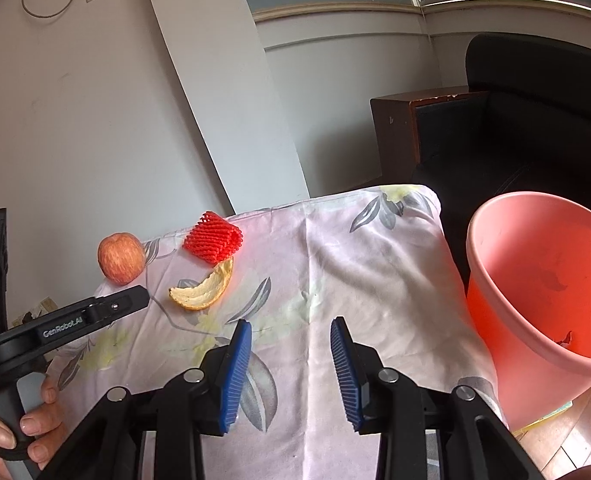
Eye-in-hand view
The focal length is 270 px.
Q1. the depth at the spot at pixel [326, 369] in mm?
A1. About 180 mm.

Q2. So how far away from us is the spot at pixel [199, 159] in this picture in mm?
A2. About 883 mm.

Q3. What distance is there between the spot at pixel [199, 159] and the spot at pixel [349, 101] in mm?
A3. About 718 mm.

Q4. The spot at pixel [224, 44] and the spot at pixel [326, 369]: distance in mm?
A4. About 861 mm.

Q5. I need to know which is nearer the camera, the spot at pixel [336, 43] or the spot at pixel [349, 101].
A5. The spot at pixel [336, 43].

